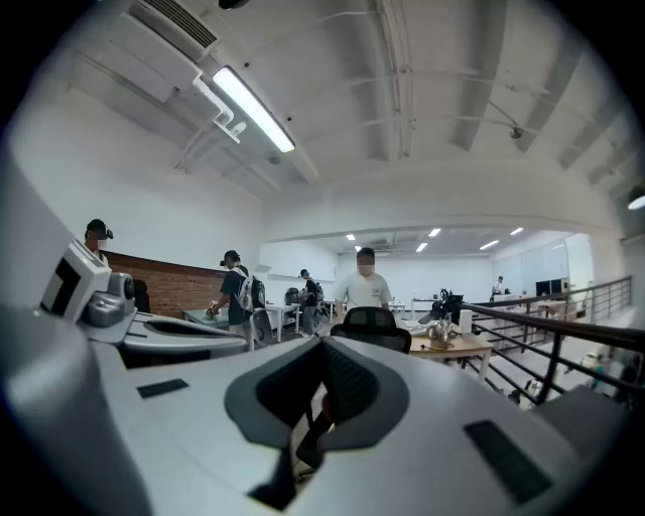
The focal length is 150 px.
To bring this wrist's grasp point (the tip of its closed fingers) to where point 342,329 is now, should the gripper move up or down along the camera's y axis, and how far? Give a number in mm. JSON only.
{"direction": "down", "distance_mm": 391}

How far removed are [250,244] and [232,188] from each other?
110.3 centimetres

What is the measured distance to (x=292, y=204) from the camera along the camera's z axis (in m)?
2.759

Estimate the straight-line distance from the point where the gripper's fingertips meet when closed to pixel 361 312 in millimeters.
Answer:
900

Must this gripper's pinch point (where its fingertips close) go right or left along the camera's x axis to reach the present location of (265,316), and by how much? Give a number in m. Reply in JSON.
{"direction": "left", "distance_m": 0.685}

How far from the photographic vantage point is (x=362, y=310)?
927 mm

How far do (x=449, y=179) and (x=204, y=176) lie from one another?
3888 mm

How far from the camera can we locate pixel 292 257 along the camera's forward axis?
3985 mm

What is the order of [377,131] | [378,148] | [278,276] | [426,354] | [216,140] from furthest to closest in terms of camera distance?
[278,276] → [378,148] → [377,131] → [216,140] → [426,354]

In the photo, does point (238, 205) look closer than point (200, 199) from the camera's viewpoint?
No

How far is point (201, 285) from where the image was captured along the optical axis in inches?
78.34

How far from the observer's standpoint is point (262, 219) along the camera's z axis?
9.844 feet

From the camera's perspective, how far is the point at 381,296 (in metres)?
1.468

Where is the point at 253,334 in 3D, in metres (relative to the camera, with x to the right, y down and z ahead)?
(-0.769, 0.802, 1.475)

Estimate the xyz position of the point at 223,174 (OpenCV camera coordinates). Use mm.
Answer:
(-1765, -1499, 2170)

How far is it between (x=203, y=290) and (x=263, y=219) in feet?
5.844

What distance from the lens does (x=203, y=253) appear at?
196.8 cm

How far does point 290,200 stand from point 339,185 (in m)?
0.970

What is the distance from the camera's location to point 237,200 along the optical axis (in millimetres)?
2519

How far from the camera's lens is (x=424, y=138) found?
1.771 m

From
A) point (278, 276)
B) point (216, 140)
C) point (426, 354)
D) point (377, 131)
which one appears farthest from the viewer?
point (278, 276)

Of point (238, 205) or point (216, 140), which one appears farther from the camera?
point (238, 205)

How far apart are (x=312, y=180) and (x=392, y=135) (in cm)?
147.3

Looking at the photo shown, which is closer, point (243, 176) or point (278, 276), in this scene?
point (243, 176)

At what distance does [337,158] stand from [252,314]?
103.18 inches

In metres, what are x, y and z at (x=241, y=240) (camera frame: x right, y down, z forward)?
(-1.531, -0.371, 2.600)

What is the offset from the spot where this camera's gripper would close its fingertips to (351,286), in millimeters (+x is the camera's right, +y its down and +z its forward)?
(281, 214, 1408)
